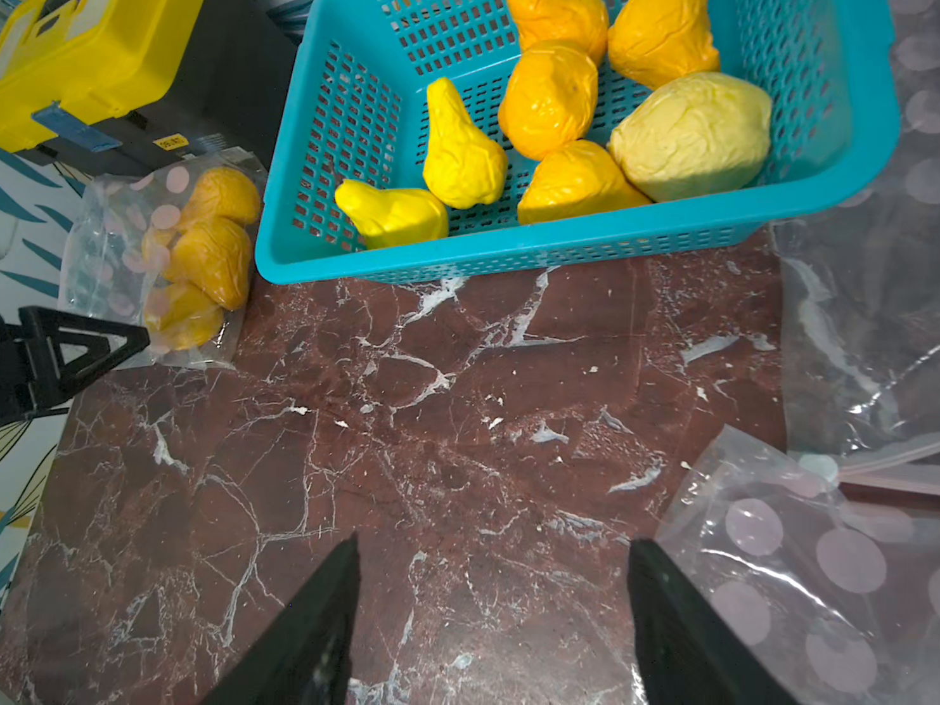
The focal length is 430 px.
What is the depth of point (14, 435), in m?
0.582
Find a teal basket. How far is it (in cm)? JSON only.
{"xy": [411, 19], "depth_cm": 37.5}
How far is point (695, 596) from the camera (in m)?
0.075
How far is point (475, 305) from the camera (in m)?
0.340
